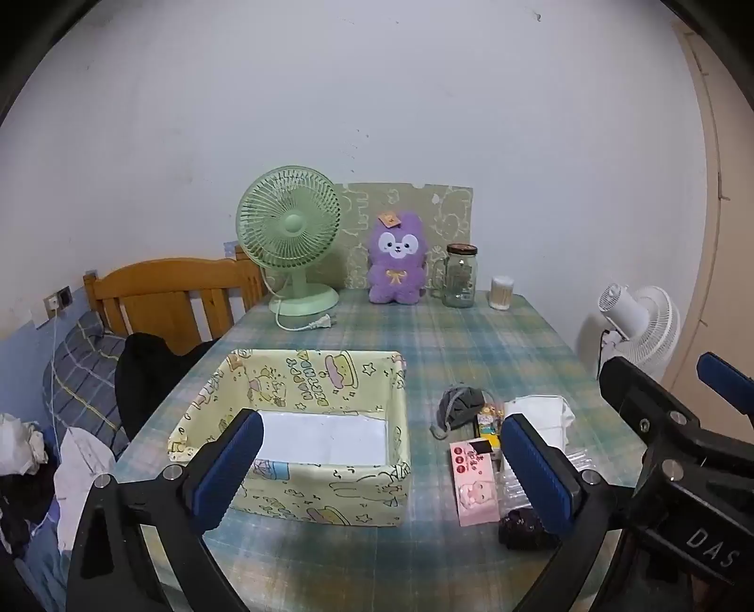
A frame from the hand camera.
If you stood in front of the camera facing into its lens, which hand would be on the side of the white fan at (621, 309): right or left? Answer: left
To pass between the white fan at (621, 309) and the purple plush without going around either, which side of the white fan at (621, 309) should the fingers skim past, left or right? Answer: left
